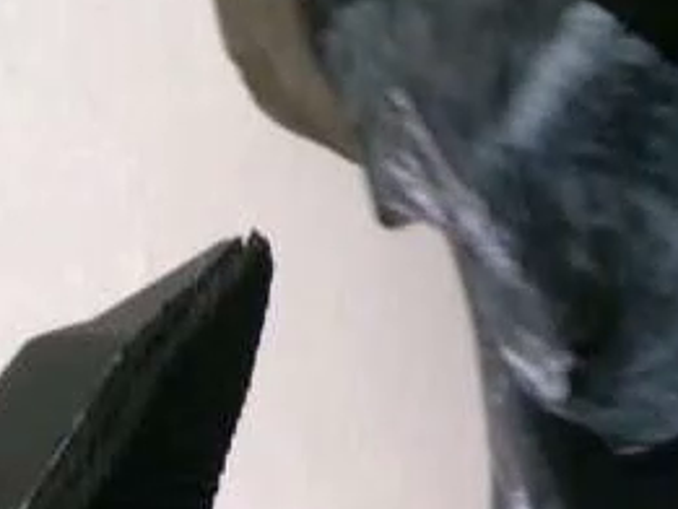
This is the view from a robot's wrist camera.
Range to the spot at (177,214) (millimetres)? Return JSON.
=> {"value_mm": 282}
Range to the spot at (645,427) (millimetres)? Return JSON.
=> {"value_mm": 133}
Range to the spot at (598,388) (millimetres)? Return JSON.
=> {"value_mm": 134}
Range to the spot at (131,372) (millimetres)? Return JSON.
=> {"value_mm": 97}
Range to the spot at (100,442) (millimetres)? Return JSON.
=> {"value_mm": 89}
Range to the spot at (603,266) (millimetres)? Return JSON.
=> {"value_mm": 129}
